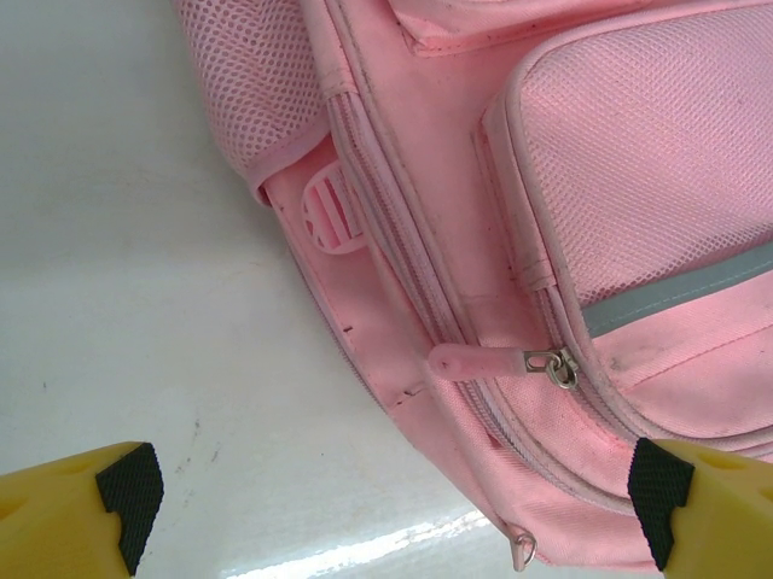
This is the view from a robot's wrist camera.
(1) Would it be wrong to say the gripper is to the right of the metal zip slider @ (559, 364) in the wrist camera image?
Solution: yes
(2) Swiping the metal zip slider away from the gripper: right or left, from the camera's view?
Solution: right
